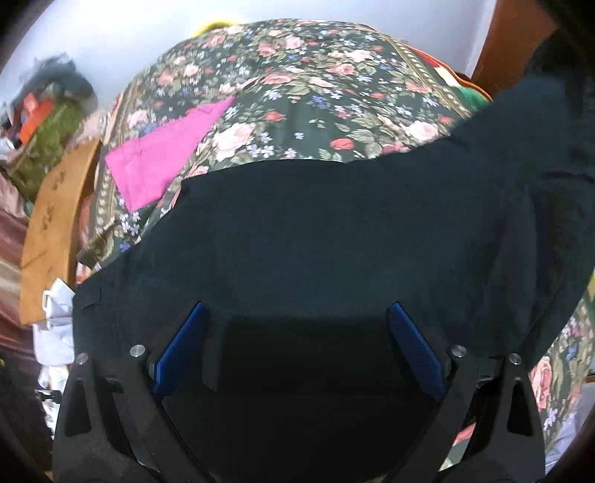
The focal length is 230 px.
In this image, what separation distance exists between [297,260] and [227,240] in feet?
0.182

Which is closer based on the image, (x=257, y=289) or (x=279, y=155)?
(x=257, y=289)

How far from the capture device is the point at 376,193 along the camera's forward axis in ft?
0.539

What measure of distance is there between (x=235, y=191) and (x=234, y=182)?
11mm

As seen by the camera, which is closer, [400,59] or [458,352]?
[458,352]

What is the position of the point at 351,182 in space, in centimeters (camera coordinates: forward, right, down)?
(17.6, 4.3, -4.6)

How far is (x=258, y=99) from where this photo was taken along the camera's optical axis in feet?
0.856

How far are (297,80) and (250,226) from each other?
0.257 m

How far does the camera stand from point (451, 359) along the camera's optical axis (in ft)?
0.195

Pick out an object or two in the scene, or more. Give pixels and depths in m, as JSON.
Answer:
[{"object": "folded magenta garment", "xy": [164, 164], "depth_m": 0.307}, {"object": "black pants", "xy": [335, 238], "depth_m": 0.149}]

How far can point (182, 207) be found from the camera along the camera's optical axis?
0.634 feet

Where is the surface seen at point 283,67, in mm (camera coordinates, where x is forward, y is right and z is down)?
(321, -26, -304)

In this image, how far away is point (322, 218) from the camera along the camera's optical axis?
0.159 meters

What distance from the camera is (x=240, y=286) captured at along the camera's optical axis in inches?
5.62

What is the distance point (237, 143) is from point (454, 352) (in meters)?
0.263

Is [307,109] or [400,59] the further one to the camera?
[400,59]

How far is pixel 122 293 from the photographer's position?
0.177m

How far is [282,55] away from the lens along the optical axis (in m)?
0.410
